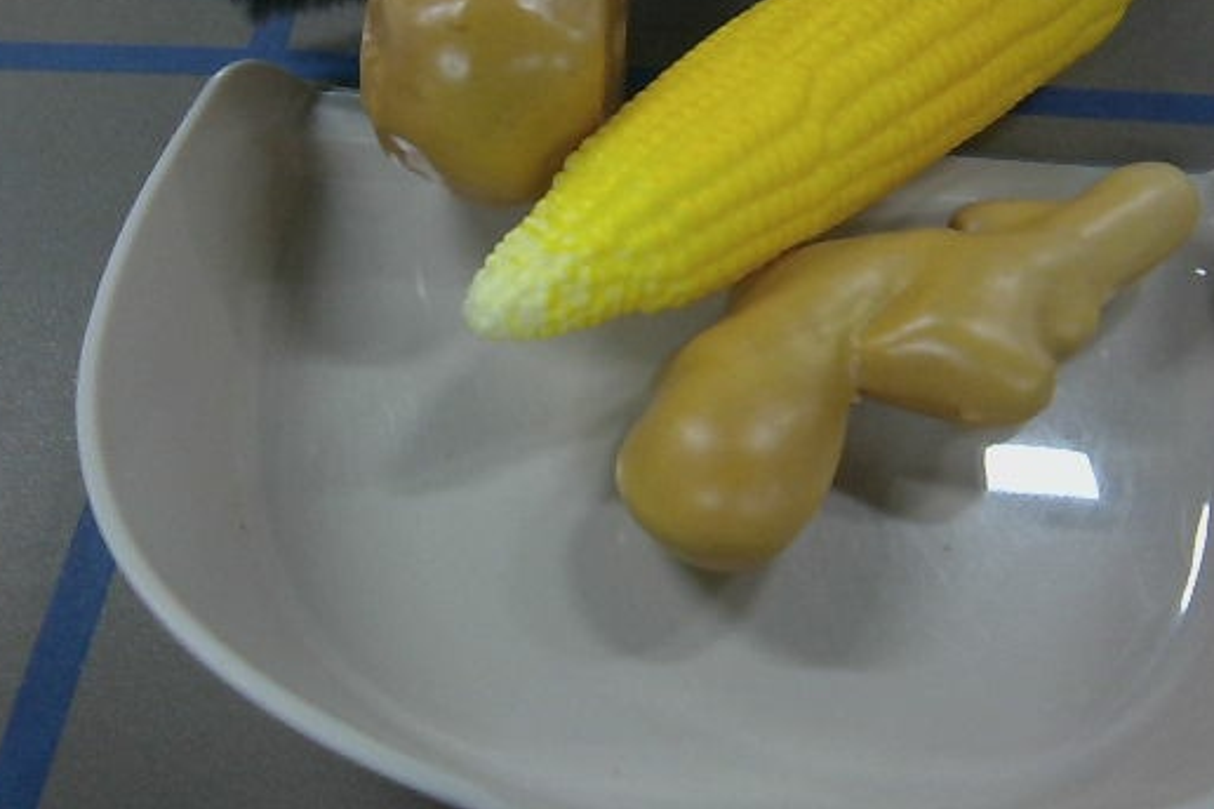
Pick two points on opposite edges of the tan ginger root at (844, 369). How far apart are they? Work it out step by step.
Real size ≈ 12.4 cm
Endpoints: (622, 491), (1188, 183)
Apparent size = sqrt((1188 - 622)^2 + (491 - 183)^2) = 644 px
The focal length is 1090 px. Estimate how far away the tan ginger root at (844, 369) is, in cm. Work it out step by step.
Distance from the camera = focal length * real size / apparent size = 1090 * 12.4 / 644 = 21.0 cm
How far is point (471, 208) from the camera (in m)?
0.254
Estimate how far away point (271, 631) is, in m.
0.197
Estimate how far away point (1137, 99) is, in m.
0.270
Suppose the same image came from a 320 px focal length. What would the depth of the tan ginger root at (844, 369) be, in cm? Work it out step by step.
Distance from the camera = focal length * real size / apparent size = 320 * 12.4 / 644 = 6.2 cm
